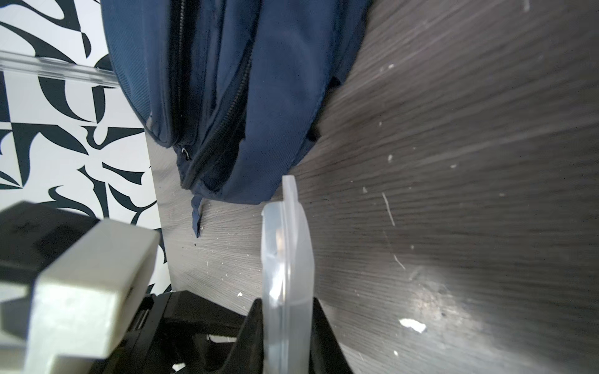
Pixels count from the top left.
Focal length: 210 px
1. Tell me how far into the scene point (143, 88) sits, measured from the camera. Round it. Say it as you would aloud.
Eight inches.
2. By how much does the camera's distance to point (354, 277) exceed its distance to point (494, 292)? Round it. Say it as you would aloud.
Two inches.
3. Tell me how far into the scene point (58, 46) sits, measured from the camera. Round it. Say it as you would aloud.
Twenty-one inches.
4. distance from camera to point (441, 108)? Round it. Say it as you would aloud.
Three inches.
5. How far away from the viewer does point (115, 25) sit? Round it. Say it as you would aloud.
Seven inches.
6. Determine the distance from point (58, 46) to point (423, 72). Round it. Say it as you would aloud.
Thirty-four inches.
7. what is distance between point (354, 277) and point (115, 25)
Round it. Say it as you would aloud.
Eleven inches.
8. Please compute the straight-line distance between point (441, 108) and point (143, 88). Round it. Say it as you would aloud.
Nine inches.
